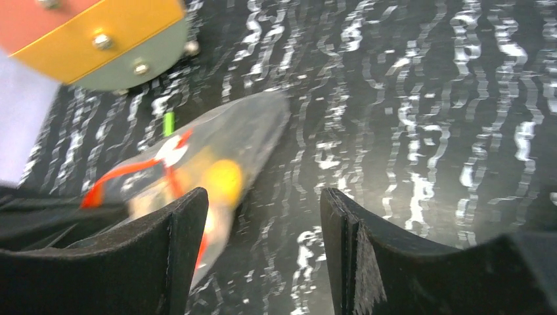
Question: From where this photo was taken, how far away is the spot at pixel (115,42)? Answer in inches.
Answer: 15.8 inches

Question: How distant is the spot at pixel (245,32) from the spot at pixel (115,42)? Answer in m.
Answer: 0.206 metres

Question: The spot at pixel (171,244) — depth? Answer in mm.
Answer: 97 millimetres

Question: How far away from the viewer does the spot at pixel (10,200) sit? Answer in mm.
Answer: 177 millimetres

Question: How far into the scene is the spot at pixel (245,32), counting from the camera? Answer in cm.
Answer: 49.4 centimetres

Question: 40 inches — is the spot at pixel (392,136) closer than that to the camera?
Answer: Yep

